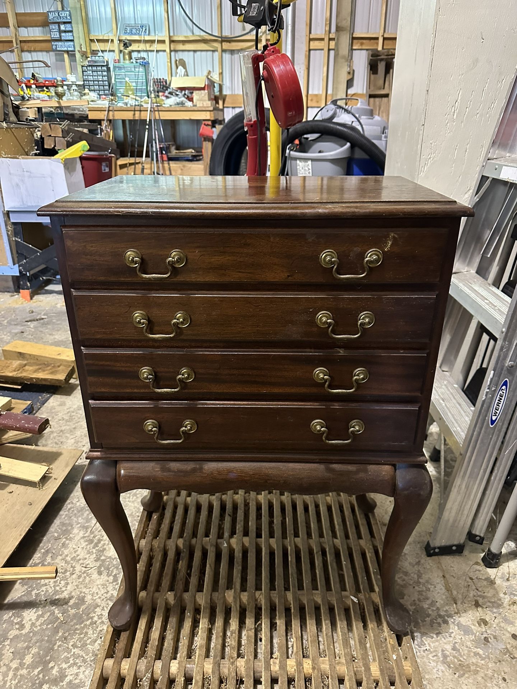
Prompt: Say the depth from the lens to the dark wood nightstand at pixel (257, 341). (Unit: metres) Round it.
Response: Its depth is about 0.91 metres.

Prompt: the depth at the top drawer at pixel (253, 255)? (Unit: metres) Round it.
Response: Roughly 0.86 metres.

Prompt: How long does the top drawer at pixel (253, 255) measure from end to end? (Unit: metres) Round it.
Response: I'd say 0.54 metres.

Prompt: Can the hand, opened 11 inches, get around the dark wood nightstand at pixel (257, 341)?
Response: no

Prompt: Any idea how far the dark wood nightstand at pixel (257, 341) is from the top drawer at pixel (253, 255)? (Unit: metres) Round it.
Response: About 0.13 metres, straight-line.

